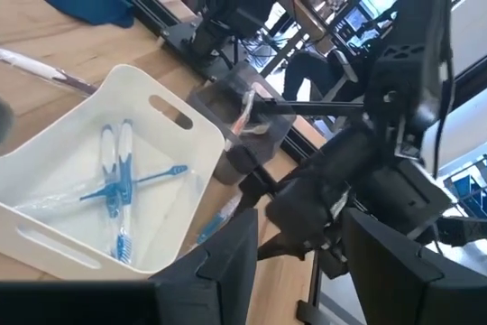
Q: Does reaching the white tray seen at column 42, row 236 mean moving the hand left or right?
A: Left
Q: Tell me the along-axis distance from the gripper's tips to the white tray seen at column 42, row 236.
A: 62 millimetres
